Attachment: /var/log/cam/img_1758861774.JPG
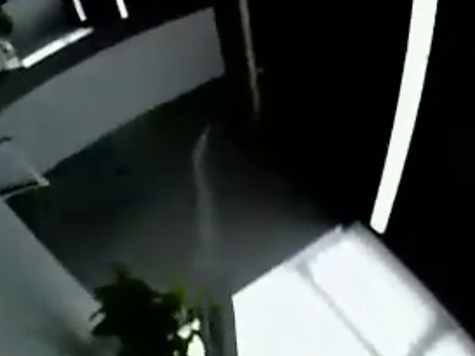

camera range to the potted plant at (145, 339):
3.0 feet
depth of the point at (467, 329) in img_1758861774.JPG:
7.1 feet
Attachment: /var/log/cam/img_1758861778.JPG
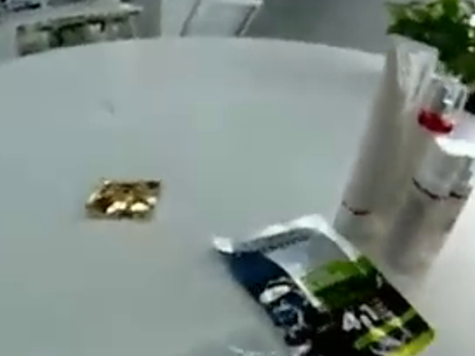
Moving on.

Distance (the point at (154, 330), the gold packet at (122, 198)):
0.5 feet
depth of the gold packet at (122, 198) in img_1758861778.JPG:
1.1 feet
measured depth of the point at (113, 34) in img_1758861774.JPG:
8.7 feet
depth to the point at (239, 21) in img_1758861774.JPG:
9.2 feet
